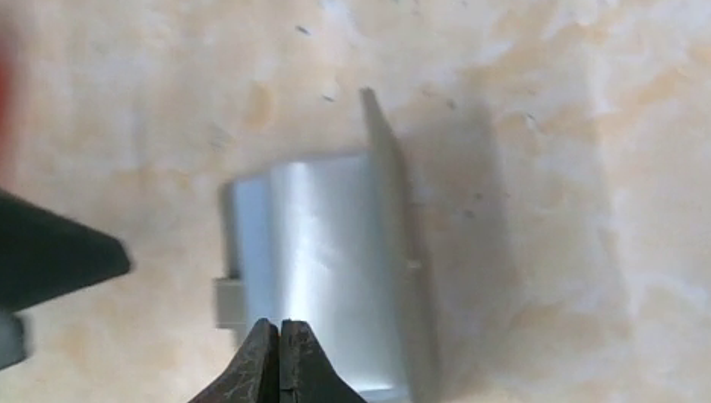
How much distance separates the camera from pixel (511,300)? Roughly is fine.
roughly 24cm
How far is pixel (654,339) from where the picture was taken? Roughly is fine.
roughly 22cm
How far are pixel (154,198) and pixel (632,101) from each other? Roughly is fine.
roughly 21cm
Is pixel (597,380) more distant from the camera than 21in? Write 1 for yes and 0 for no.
0
